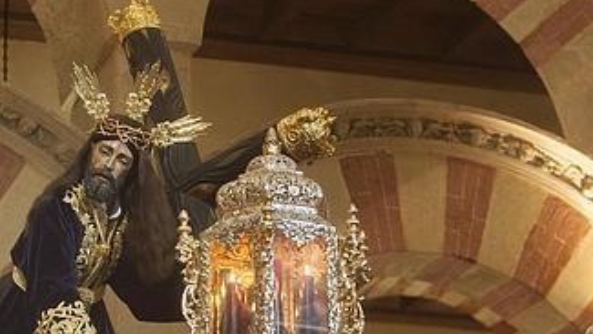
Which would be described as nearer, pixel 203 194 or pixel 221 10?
pixel 203 194

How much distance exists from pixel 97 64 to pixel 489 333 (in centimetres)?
485

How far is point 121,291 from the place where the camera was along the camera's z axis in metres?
5.48

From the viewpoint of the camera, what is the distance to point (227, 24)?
32.6ft

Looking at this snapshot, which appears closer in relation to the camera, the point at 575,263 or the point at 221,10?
the point at 575,263

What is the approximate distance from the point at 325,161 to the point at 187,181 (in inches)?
97.8

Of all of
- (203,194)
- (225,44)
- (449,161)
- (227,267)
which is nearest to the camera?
(227,267)

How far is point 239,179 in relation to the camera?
4.89 metres

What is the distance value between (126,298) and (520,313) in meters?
3.32

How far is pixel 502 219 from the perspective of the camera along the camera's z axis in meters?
8.12

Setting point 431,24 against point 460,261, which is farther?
point 431,24

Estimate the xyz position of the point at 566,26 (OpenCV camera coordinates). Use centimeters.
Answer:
(102, -53, 831)

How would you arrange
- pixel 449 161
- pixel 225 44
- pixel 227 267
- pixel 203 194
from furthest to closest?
pixel 225 44
pixel 449 161
pixel 203 194
pixel 227 267

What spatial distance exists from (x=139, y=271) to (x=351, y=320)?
831 millimetres

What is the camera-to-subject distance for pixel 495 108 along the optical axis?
10258 millimetres

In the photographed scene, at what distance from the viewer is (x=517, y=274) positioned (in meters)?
8.17

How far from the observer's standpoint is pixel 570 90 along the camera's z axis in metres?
8.37

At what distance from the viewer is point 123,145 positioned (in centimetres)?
540

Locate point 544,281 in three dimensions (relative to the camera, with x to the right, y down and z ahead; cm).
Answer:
(93, 43, 819)

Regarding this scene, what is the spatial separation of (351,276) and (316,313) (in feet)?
0.64

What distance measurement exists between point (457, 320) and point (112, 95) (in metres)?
4.88

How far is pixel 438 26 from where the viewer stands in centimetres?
1019

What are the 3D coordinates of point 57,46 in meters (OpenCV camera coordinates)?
(-0.82, -0.41, 7.47)
